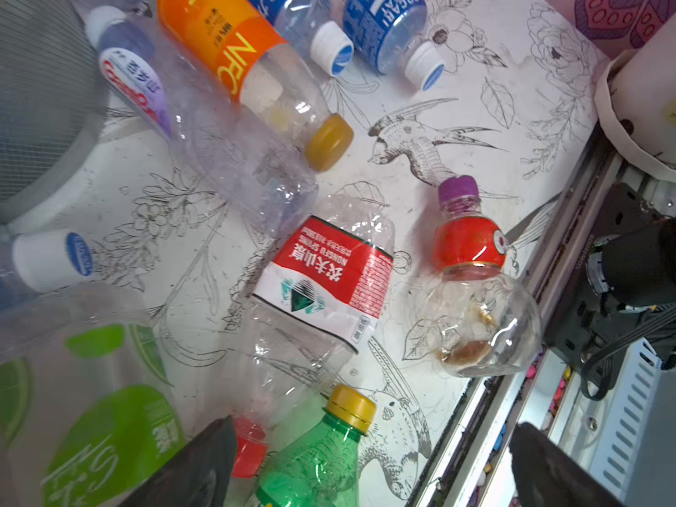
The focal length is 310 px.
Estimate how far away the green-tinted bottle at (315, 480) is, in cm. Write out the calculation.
True span ≈ 5.4 cm
Opposite edges: (272, 457), (358, 503)
Apparent span = √((358 - 272)² + (503 - 457)²) = 98 px
Depth = focal length × true span / apparent span = 310 × 5.4 / 98 = 17.1 cm
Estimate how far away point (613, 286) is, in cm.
27.3
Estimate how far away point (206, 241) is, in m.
0.226
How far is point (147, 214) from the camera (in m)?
0.220
